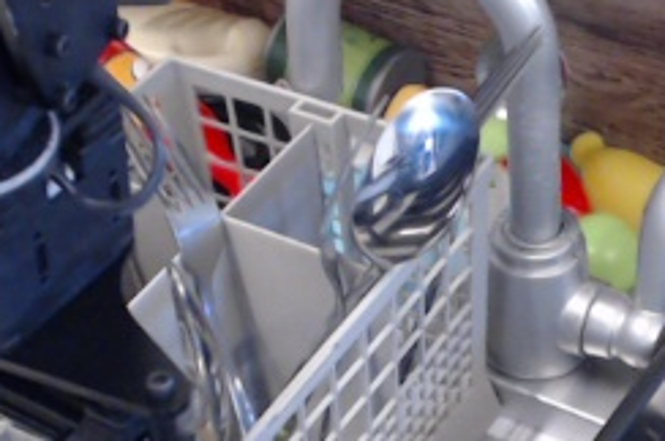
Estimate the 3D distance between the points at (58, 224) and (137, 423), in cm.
4.5
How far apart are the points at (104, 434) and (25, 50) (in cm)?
8.8
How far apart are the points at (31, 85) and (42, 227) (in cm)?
3.9
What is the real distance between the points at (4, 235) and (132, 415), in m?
0.047
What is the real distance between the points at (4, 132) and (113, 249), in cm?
5.5
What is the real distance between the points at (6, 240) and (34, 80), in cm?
3.8
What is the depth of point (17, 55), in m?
0.294
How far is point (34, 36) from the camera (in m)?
0.294
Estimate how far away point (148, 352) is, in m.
0.345
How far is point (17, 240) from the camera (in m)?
0.328
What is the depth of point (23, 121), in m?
0.316
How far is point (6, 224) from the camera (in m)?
0.322
